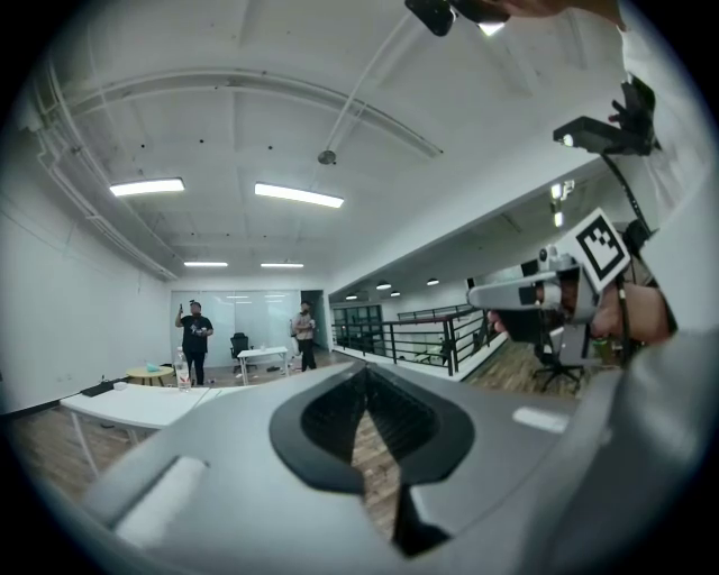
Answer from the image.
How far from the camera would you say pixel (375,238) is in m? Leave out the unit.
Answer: 3.58
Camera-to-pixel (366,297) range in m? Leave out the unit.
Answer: 6.02
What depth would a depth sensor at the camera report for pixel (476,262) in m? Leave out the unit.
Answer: 5.37
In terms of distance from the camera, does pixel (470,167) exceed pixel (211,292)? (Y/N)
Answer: N
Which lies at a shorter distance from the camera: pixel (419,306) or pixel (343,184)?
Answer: pixel (343,184)
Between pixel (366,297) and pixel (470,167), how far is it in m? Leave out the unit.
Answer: 4.89
